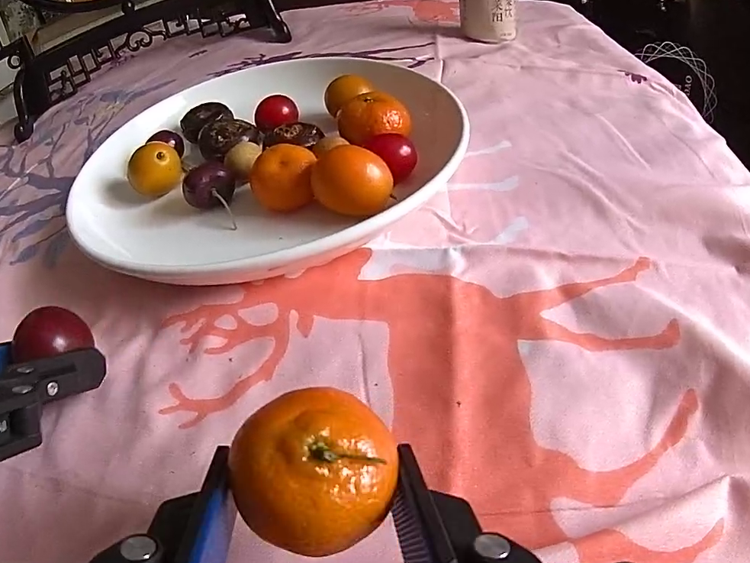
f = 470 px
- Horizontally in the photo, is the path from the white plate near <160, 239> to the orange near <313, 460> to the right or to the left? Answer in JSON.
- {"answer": "right"}
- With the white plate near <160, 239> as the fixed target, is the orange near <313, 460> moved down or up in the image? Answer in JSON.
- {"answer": "up"}
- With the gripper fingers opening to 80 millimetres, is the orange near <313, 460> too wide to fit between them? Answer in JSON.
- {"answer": false}
